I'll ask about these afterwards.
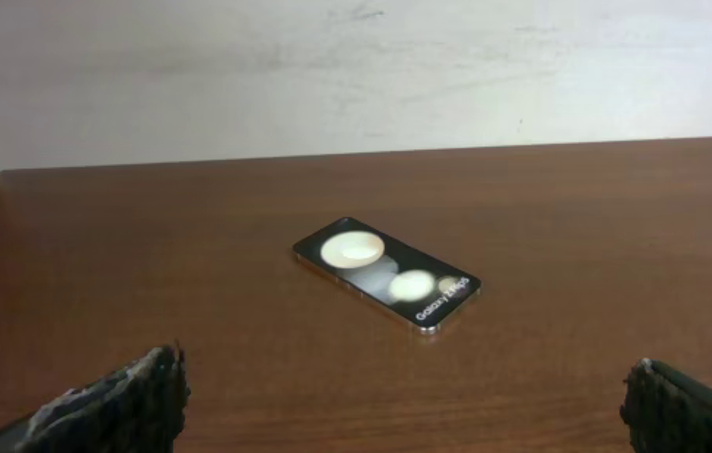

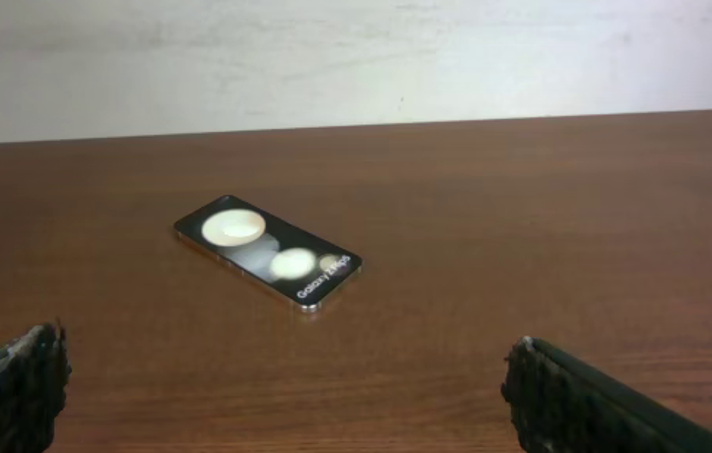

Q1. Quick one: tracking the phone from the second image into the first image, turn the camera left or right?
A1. Right.

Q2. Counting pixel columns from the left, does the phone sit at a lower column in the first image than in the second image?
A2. No.

